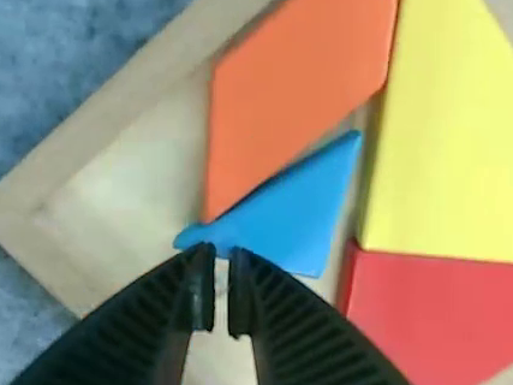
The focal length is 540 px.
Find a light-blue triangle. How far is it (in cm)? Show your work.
Position in the image: (286, 223)
Opposite edges: (264, 184), (318, 276)
Apparent size = √((318 − 264)² + (276 − 184)²) = 107 px
Real size ≈ 2.8 cm
Distance = focal length × real size / apparent size = 540 × 2.8 / 107 = 14.1 cm
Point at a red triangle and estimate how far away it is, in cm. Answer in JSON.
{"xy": [452, 320], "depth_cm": 14.4}
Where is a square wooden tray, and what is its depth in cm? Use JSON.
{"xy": [88, 212], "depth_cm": 13.5}
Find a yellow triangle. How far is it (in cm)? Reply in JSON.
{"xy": [481, 176], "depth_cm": 13.1}
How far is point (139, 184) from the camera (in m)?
0.134
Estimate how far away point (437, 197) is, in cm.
13.3
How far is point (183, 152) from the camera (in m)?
0.132
